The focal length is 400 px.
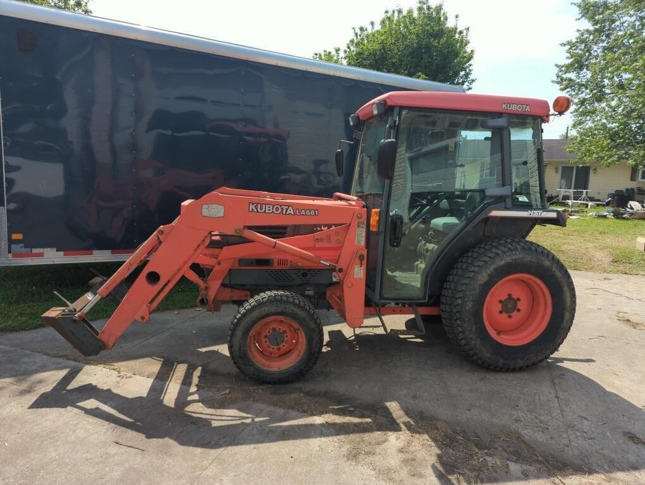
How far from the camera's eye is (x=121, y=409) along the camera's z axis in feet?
9.78

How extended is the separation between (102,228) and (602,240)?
36.8 feet

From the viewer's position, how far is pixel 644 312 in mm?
5355

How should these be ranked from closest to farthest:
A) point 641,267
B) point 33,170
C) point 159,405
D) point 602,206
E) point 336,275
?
point 159,405 < point 336,275 < point 33,170 < point 641,267 < point 602,206

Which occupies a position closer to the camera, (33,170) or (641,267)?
(33,170)

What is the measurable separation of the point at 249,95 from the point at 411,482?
4720 mm

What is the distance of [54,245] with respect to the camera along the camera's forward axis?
4.62 metres

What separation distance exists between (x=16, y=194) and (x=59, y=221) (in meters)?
0.48

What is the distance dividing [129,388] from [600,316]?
5.58m

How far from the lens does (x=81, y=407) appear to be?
9.81ft

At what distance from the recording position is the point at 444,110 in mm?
3461

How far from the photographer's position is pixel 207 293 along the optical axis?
3.68 meters

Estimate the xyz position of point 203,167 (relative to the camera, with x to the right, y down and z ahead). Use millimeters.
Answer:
(-1553, -985, 5207)

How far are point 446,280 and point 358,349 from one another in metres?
1.17

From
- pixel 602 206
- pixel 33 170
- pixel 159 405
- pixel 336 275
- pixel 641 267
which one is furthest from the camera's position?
pixel 602 206

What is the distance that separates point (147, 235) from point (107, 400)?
2428 millimetres

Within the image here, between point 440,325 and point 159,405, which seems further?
point 440,325

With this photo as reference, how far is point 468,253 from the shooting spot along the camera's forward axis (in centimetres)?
357

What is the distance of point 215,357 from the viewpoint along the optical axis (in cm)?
391

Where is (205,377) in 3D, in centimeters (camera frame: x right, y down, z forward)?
(-102, 118, 349)

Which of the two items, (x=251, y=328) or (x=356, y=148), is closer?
(x=251, y=328)

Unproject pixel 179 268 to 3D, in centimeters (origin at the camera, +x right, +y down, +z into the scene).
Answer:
(-119, 22, 332)

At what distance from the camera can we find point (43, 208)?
4.52 meters
